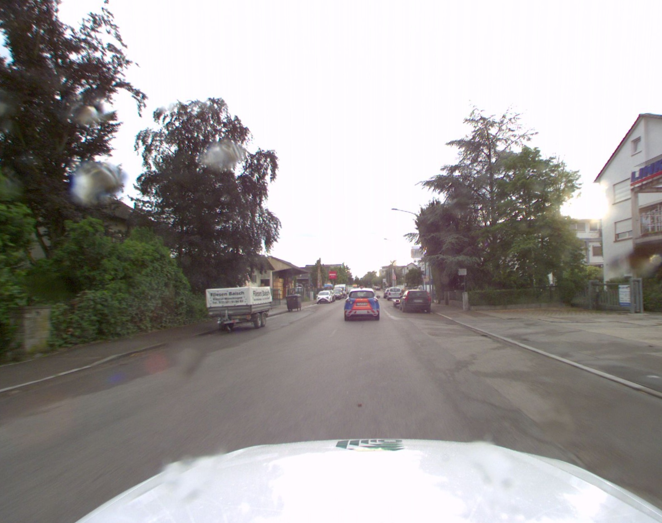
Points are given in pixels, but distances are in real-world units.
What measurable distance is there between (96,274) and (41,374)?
559cm

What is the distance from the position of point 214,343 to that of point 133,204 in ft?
70.1

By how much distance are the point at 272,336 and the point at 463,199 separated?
54.3 feet

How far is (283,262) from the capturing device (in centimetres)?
7080

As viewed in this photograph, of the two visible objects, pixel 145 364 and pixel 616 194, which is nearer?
pixel 145 364

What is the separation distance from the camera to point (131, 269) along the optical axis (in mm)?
15262

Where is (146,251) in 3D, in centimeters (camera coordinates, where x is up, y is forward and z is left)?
(33, 1600, 691)

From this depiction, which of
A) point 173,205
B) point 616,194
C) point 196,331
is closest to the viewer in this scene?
point 196,331

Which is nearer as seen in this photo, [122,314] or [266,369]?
[266,369]

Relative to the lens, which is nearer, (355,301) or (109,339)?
(109,339)

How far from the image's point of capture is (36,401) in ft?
22.1

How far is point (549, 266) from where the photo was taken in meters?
23.0

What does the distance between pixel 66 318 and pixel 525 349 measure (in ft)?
41.7

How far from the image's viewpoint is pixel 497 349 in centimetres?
968

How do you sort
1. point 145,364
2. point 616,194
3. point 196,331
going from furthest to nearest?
point 616,194 > point 196,331 > point 145,364

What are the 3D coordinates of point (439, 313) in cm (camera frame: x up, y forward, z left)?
(-310, 2363, -658)

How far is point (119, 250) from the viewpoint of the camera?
14.9 meters

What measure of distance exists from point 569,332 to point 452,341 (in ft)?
13.5

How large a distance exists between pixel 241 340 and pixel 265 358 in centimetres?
443

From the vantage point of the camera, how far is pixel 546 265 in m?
22.9

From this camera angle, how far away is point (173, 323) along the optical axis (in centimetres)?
1823

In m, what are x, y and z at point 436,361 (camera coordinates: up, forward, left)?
(-2.06, 8.19, -2.23)

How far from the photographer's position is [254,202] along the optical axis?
23994 mm
